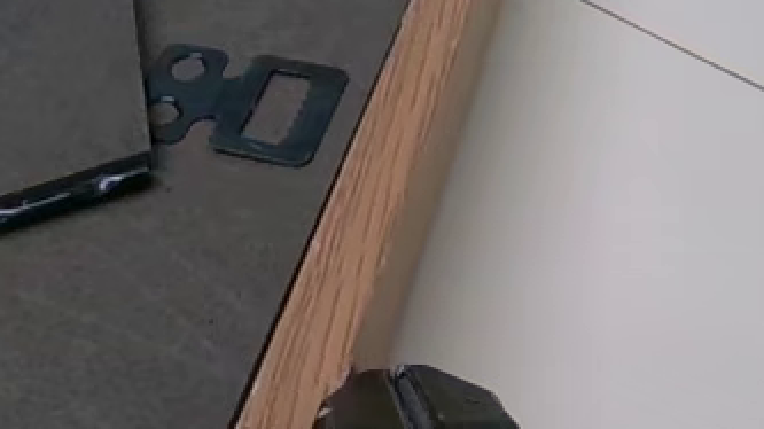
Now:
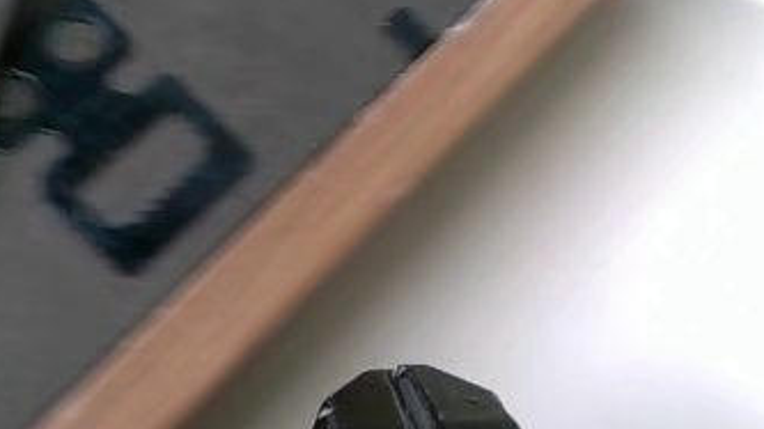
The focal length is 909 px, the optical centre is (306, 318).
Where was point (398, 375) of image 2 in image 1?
on the gripper
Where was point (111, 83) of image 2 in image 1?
moved
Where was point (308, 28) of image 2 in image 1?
moved
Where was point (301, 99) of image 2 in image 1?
moved
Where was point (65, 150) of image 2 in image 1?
moved
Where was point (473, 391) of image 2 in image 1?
on the gripper
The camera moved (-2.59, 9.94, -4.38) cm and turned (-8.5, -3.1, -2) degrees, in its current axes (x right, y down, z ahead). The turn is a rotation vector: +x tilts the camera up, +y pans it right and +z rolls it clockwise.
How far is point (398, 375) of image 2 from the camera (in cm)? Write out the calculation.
In image 1: it moves with the camera, so can't triangulate
Estimated depth ≈ 9.2 cm
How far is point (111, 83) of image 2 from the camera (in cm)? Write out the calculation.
In image 1: it moved, so can't triangulate
Estimated depth ≈ 10.3 cm
